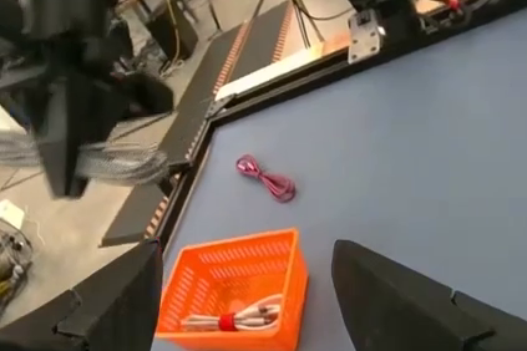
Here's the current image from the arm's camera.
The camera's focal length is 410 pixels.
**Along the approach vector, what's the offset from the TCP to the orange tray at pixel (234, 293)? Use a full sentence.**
Along the tool axis, the orange tray at pixel (234, 293) sits beyond the tool tip by 302 millimetres.

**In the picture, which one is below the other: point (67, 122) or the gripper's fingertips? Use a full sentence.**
The gripper's fingertips appear below point (67, 122) in the picture.

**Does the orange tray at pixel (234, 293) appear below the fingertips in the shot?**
Yes.

